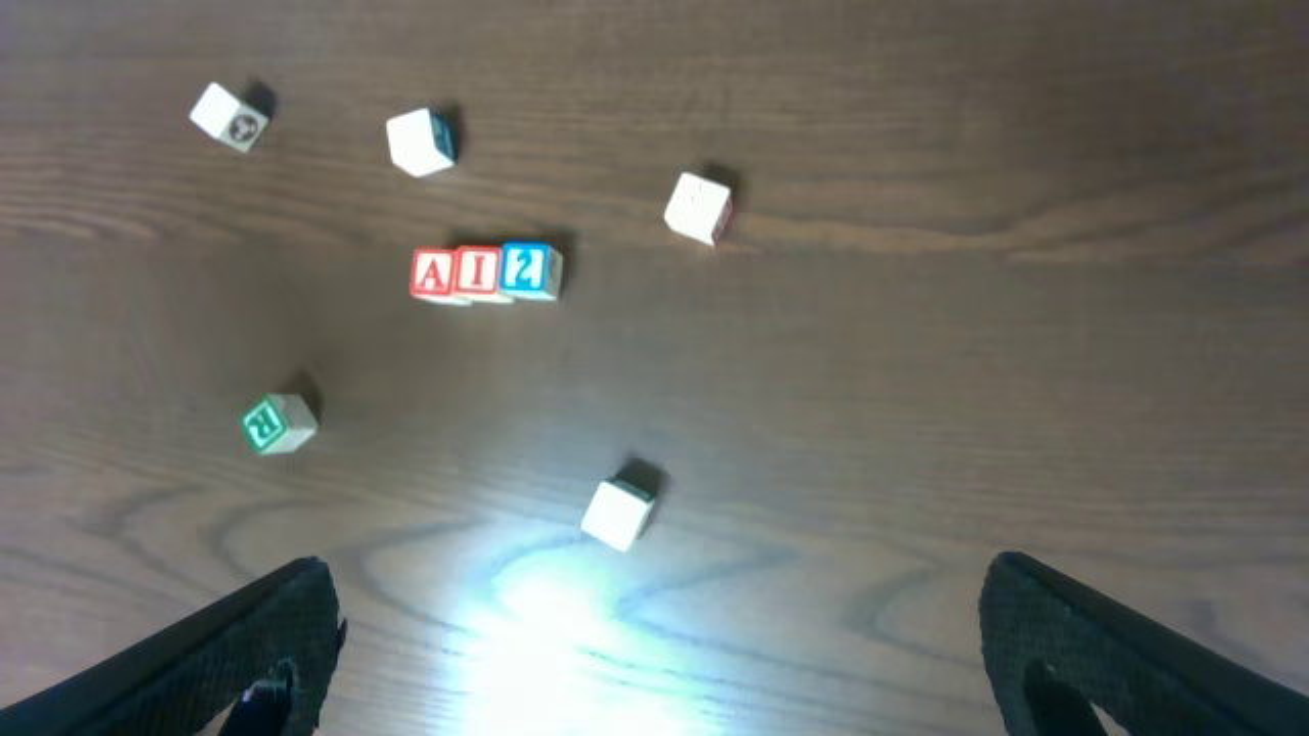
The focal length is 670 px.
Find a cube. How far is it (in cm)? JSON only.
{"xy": [234, 123], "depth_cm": 46.3}
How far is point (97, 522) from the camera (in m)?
0.492
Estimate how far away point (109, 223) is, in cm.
50.9
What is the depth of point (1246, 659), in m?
0.342
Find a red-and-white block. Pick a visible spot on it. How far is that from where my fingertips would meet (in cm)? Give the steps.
Where the fingertips would meet: pixel (646, 608), depth: about 9.5 cm
Red-and-white block: pixel (434, 272), depth: about 41.7 cm
Ahead = object depth - fingertip depth = 41.7 - 9.5 = 32.2 cm
Right of the fingertips: about -13.4 cm
Down from the fingertips: about -9.3 cm
Straight-line distance = sqrt(ahead^2 + right^2 + down^2) = sqrt(32.2^2 + (-13.4)^2 + (-9.3)^2) = 36.1 cm
